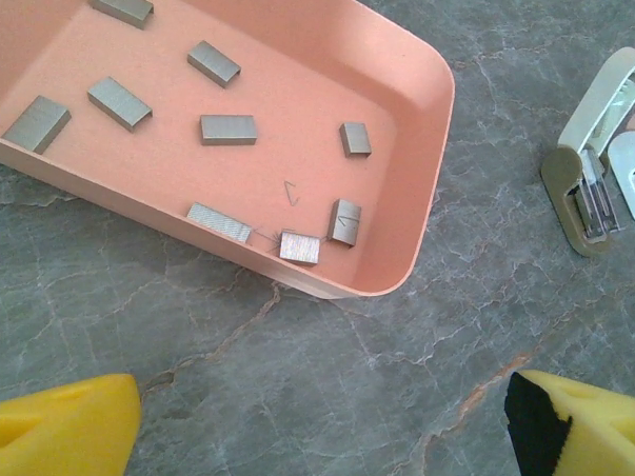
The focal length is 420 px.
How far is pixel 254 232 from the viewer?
0.185m

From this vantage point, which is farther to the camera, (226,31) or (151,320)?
(226,31)

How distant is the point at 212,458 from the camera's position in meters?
0.153

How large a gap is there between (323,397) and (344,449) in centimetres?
2.2

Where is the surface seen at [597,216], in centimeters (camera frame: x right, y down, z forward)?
(16.1, -1.2, 23.6)

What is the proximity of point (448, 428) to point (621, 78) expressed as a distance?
0.194m

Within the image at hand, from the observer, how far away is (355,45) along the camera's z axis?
0.205 m

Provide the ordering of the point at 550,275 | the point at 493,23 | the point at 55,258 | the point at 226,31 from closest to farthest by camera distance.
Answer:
the point at 55,258, the point at 226,31, the point at 550,275, the point at 493,23

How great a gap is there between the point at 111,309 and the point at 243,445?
73 mm

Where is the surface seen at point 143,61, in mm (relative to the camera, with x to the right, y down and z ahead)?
(-81, -83, 193)

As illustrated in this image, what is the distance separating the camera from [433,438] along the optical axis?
18.2 cm

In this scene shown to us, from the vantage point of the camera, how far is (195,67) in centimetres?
20.1

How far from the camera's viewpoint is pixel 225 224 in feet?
0.580

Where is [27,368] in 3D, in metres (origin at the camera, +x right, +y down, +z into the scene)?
(-0.102, 0.046, 0.143)

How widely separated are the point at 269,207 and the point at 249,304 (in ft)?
0.148

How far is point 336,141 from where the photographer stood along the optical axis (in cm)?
21.4

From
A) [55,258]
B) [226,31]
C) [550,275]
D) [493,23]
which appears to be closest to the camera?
[55,258]

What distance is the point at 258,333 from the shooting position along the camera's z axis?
173 millimetres

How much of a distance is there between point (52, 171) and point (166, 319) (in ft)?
0.220

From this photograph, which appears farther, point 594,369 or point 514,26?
point 514,26

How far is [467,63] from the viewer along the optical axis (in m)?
0.270

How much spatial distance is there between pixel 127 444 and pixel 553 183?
0.848 ft

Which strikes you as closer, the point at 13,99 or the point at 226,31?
the point at 13,99
